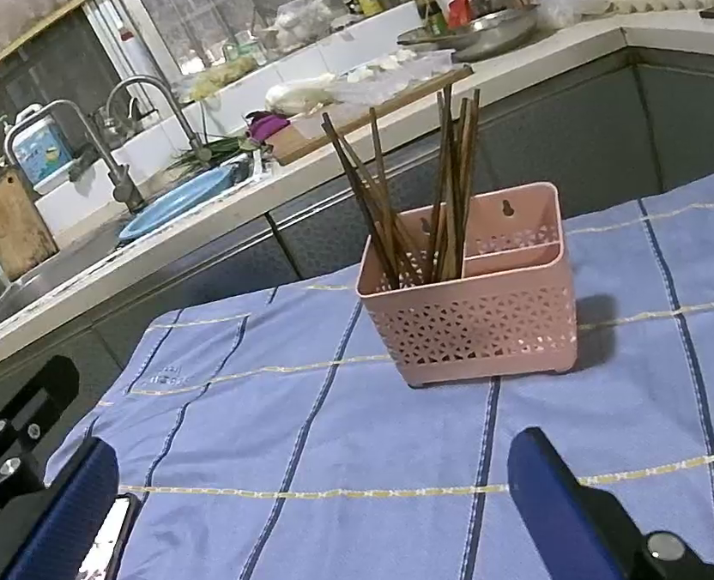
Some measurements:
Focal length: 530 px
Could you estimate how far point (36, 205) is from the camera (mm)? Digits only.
1202
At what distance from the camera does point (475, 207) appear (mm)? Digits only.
425
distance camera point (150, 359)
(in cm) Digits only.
67.8
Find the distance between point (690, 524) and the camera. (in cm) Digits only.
24.3
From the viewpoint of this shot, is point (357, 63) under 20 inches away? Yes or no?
no
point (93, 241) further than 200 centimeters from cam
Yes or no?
no
